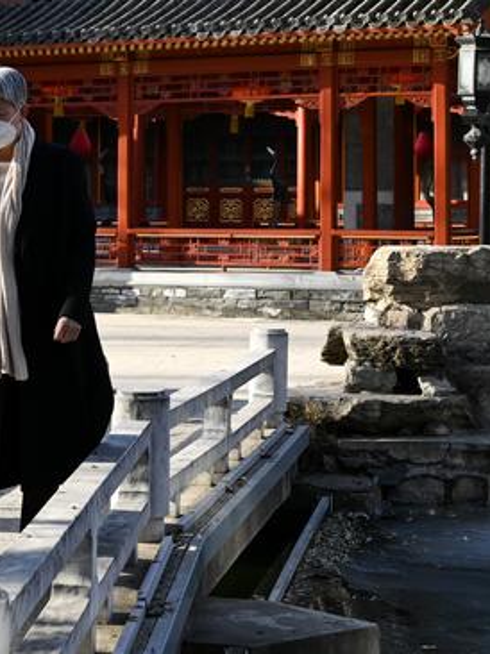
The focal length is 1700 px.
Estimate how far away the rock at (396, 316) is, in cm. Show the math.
Edges: (363, 311), (423, 318)
Real size: about 36.5 cm
Apparent size = sqrt((423 - 363)^2 + (318 - 311)^2) = 60 px
Depth = focal length * real size / apparent size = 1700 * 36.5 / 60 = 1034.2 cm
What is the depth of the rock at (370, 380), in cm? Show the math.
Edges: (344, 376), (397, 382)
Real size: about 31.0 cm
Apparent size = sqrt((397 - 344)^2 + (382 - 376)^2) = 53 px
Depth = focal length * real size / apparent size = 1700 * 31.0 / 53 = 994.3 cm
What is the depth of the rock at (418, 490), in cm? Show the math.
Edges: (390, 493), (446, 495)
Real size: about 31.9 cm
Apparent size = sqrt((446 - 390)^2 + (495 - 493)^2) = 56 px
Depth = focal length * real size / apparent size = 1700 * 31.9 / 56 = 968.4 cm
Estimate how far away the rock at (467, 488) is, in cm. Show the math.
Edges: (450, 490), (489, 490)
Real size: about 22.3 cm
Apparent size = 489 - 450 = 39 px
Depth = focal length * real size / apparent size = 1700 * 22.3 / 39 = 972.1 cm
